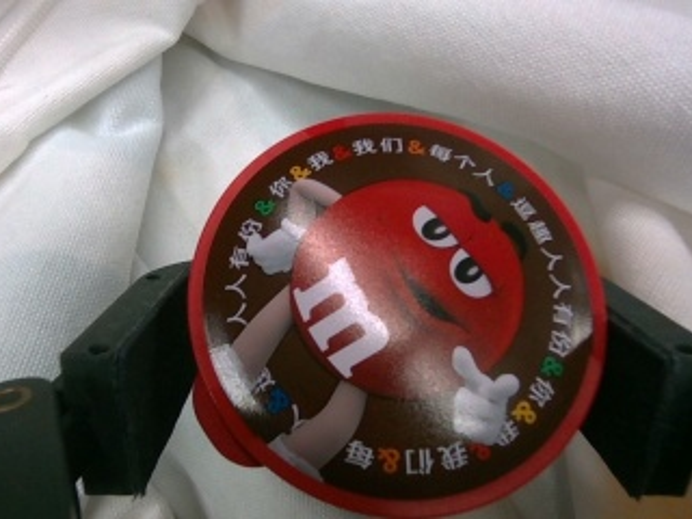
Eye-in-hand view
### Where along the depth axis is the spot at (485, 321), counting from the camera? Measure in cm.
6.8 cm

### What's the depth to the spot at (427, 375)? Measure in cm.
6.5 cm

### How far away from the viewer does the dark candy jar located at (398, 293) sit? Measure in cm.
6.8 cm

